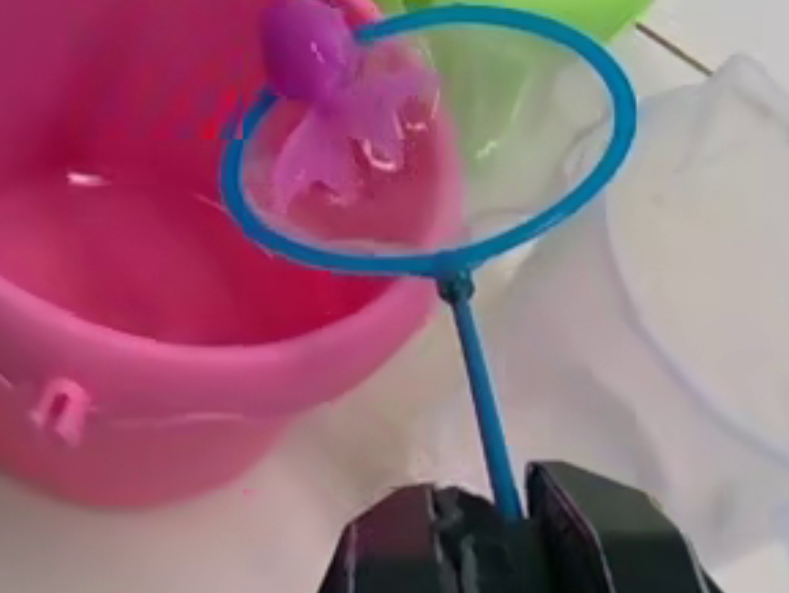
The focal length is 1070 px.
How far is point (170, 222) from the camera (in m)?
0.262
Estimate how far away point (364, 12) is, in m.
0.214
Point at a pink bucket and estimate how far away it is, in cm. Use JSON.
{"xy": [118, 36], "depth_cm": 22.4}
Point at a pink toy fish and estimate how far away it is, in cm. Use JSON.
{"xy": [312, 50], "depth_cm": 18.0}
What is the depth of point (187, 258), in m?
0.261
